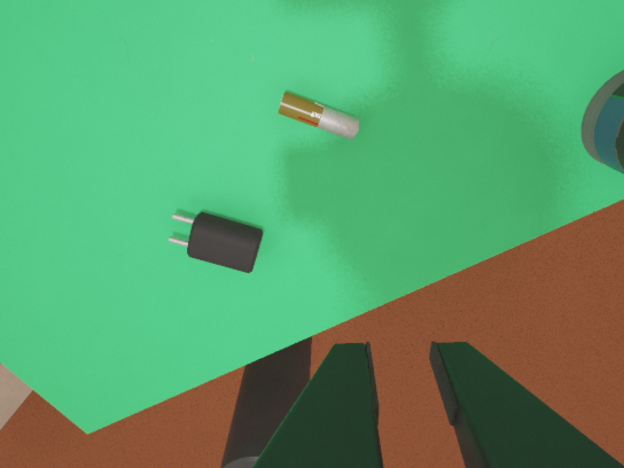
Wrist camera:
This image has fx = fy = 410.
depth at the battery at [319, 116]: 10.1 in
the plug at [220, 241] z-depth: 11.2 in
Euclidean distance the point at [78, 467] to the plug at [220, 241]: 67.6 in
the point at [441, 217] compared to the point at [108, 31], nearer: the point at [108, 31]
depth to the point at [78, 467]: 60.0 in
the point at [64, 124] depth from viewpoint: 11.0 in
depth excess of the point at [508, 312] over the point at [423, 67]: 35.5 in
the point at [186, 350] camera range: 14.2 in
